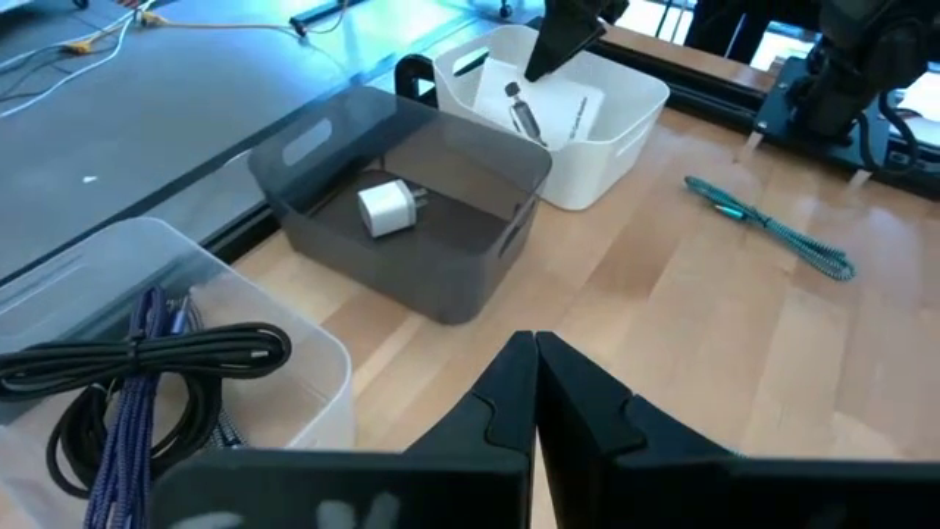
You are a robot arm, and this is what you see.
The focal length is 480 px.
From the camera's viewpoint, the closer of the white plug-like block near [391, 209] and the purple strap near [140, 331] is the purple strap.
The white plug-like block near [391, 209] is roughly 1.8 inches across.
